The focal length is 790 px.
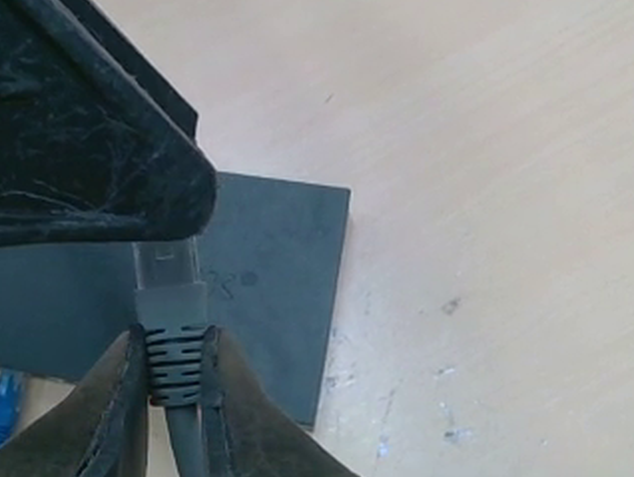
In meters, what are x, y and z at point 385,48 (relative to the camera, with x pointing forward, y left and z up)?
(0.383, -0.032, 0.090)

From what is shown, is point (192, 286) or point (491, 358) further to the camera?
point (491, 358)

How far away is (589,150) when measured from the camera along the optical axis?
364 millimetres

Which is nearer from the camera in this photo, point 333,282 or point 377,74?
point 333,282

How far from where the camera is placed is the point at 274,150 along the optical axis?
367 millimetres

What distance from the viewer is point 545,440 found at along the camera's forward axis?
324 millimetres

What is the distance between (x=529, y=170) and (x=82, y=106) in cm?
27.8

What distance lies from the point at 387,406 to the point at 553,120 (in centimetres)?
14.8

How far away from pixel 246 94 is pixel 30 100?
0.886ft

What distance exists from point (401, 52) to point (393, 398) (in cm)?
16.2

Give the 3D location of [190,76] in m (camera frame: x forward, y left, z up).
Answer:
(0.380, 0.062, 0.079)

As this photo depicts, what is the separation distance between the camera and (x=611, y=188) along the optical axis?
35.8 centimetres

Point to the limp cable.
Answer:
[194, 452]

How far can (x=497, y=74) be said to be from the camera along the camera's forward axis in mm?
377

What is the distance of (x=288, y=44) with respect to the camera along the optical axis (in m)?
0.385

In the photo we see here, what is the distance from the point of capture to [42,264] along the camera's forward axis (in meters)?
0.326

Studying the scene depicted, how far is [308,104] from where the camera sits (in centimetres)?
37.4
